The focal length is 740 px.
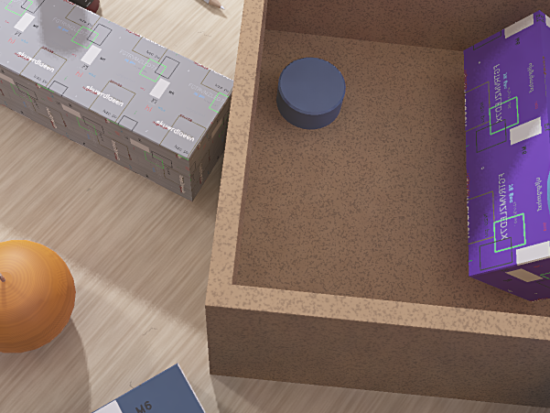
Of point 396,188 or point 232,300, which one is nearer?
point 232,300

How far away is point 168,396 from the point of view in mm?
459

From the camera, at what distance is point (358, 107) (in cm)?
59.3

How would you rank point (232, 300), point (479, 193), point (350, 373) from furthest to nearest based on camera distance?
1. point (479, 193)
2. point (350, 373)
3. point (232, 300)

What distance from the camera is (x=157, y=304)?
0.520 meters

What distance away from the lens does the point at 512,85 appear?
1.713ft

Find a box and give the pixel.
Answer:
[516, 156]

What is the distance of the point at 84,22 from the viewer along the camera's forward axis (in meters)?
0.528

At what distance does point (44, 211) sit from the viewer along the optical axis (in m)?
0.542

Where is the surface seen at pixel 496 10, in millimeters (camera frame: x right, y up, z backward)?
(172, 152, -572)

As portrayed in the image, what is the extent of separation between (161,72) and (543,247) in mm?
279

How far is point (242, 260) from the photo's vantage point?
0.534 metres

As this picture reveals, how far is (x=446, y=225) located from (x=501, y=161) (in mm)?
72

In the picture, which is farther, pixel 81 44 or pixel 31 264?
pixel 81 44

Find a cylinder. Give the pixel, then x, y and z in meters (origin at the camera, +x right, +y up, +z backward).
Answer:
[310, 92], at (0.027, 0.087, -0.565)

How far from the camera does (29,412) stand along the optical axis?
486 millimetres

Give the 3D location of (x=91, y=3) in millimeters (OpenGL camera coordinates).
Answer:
(-150, 166, -602)

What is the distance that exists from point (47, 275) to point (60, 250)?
2.82 inches

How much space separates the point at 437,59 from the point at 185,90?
0.229m
